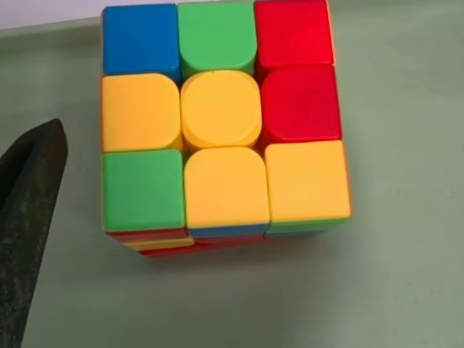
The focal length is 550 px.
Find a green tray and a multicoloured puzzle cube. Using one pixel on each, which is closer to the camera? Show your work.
Green tray: at (430, 231), depth ≈ 17.5 cm
Multicoloured puzzle cube: at (222, 122), depth ≈ 12.5 cm
Comparison: 12.5 < 17.5
Closer: multicoloured puzzle cube
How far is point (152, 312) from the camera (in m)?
0.17
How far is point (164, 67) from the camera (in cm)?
12.8
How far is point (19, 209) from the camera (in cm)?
9.5
